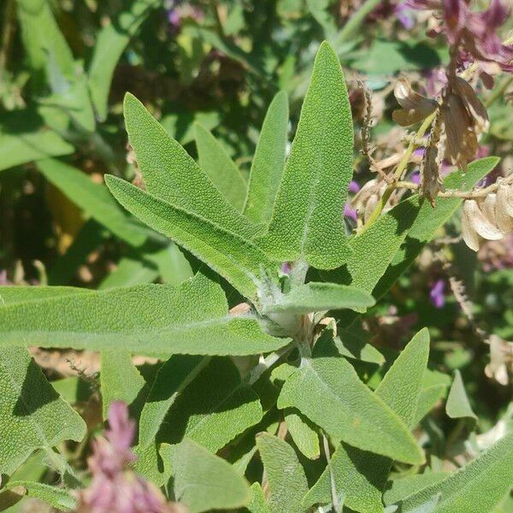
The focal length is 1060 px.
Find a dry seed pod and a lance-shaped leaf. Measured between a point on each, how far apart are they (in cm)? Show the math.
Dry seed pod: pixel (476, 226), depth ≈ 28.3 cm
Lance-shaped leaf: pixel (316, 174), depth ≈ 27.0 cm
Gap in the image plane ≈ 4.5 cm
Depth gap = 28.3 − 27.0 = 1.3 cm
Straight-line distance = √(gap in the image plane² + depth gap²) = √(4.5² + 1.3²) = 4.7 cm
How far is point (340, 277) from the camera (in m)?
0.286
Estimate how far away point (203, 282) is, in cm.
28.1
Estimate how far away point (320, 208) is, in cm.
27.3
